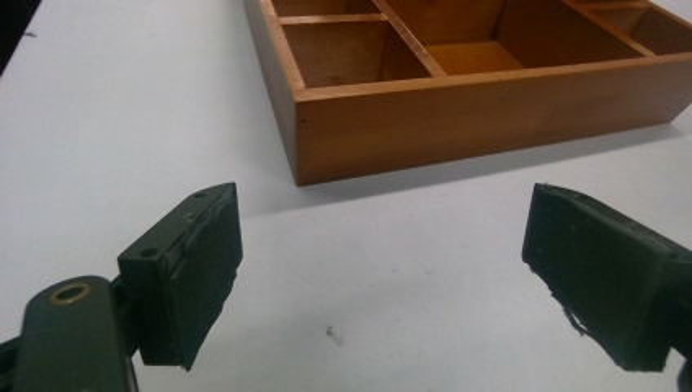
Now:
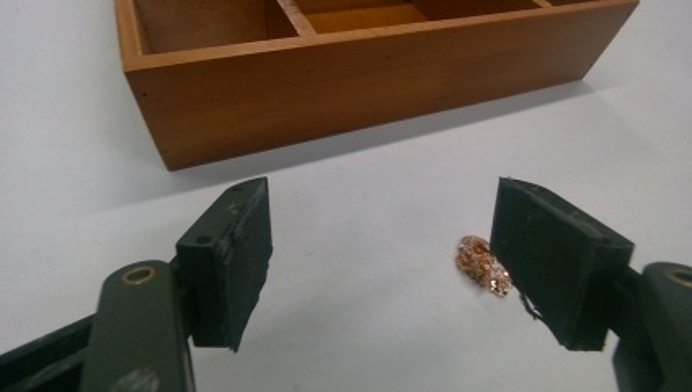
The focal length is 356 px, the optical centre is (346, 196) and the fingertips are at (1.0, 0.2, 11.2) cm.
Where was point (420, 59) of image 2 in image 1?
[530, 100]
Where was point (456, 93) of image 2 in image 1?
[552, 131]
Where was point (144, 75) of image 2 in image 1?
[308, 106]
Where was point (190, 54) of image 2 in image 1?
[345, 89]
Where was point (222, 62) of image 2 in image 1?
[371, 98]
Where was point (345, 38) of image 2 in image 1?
[472, 80]
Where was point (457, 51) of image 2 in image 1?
[564, 94]
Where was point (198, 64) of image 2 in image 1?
[352, 98]
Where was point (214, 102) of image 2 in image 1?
[353, 130]
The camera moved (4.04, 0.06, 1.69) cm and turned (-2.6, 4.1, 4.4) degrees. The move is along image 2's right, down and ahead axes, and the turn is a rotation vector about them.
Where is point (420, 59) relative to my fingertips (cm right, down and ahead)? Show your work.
Match in image 1: (530, 100)
Lens distortion: small
Without the rotation = (530, 100) rotated by (2.6, -4.1, -4.4) degrees = (493, 73)
Parallax in x = 493 - 420 = 73 px
Pixels from centre = 493 - 346 = 147 px
Depth = (focal length · move right - pixels from centre · move ahead) / parallax = (356 · 4.04 - 147 · 1.69) / 73 = (1438.24 - 248.43) / 73 = 1189.81 / 73 = 16.3 cm
Right of the camera = (x - centre x) · depth / focal length = (420 - 346) · 16.3 / 356 = 3.4 cm
Down from the camera = (y - centre y) · depth / focal length = (59 - 196) · 16.3 / 356 = -6.3 cm
Offset = (right, down, depth) - fingertips = (3.4, -6.3, 16.3) - (1.0, 0.2, 11.2) = (2.4, -6.5, 5.1) cm
Between the fingers? no
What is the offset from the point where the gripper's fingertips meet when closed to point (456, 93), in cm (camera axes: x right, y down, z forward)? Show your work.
Match in image 1: (552, 131)
Lens distortion: small
Without the rotation = (552, 131) rotated by (2.6, -4.1, -4.4) degrees = (515, 103)
Parallax in x = 515 - 456 = 59 px
Pixels from centre = 515 - 346 = 169 px
Depth = (focal length · move right - pixels from centre · move ahead) / parallax = (356 · 4.04 - 169 · 1.69) / 59 = (1438.24 - 285.61) / 59 = 1152.63 / 59 = 19.5 cm
Right of the camera = (x - centre x) · depth / focal length = (456 - 346) · 19.5 / 356 = 6.0 cm
Down from the camera = (y - centre y) · depth / focal length = (93 - 196) · 19.5 / 356 = -5.6 cm
Offset = (right, down, depth) - fingertips = (6.0, -5.6, 19.5) - (1.0, 0.2, 11.2) = (5.0, -5.8, 8.3) cm
Between the fingers? no
